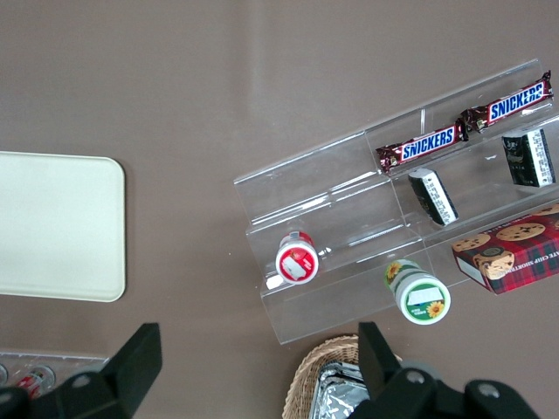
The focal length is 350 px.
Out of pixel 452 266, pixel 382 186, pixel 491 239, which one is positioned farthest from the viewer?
pixel 382 186

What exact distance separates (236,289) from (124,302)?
0.663 ft

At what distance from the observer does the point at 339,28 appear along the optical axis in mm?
528

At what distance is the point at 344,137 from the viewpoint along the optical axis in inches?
21.60

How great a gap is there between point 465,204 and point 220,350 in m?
0.479

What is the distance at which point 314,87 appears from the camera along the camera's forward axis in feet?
1.782

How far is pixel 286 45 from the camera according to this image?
535 millimetres

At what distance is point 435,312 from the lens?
34.2 centimetres

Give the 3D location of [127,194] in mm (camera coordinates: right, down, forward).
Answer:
(-267, -22, 588)

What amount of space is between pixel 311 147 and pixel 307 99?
7.5 centimetres

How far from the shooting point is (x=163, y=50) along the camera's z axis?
549 mm

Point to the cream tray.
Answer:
(52, 227)

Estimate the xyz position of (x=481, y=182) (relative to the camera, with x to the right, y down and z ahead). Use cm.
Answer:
(31.0, -3.8, 54.9)

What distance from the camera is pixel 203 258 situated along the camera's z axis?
0.593 m

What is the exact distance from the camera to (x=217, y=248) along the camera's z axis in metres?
0.589

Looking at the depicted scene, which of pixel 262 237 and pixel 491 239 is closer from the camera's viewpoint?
pixel 491 239

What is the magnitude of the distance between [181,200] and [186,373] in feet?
1.030

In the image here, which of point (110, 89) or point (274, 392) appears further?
point (274, 392)
